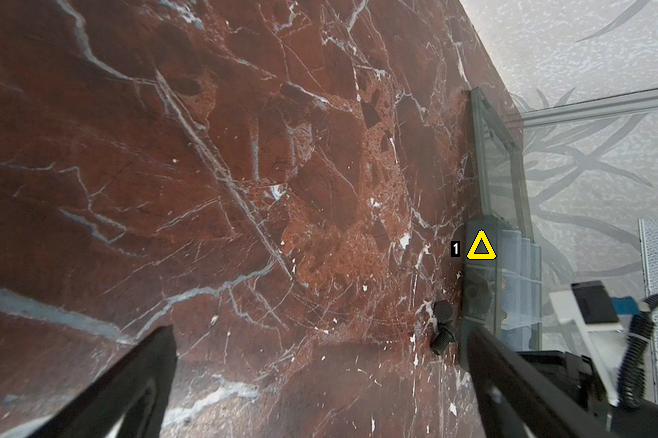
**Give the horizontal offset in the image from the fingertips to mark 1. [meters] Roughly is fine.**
0.22 metres right

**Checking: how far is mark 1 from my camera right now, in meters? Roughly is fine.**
0.41 metres

